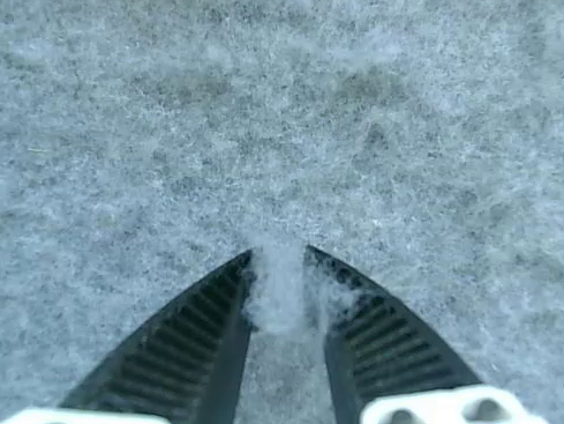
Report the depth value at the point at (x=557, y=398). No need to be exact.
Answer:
I'd say 13 centimetres.
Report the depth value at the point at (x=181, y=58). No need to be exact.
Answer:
I'd say 14 centimetres.
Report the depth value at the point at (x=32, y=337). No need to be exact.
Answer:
I'd say 14 centimetres.
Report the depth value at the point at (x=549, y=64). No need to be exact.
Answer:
I'd say 13 centimetres.
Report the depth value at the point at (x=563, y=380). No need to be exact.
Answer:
I'd say 13 centimetres.
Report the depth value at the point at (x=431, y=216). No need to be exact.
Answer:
I'd say 13 centimetres.
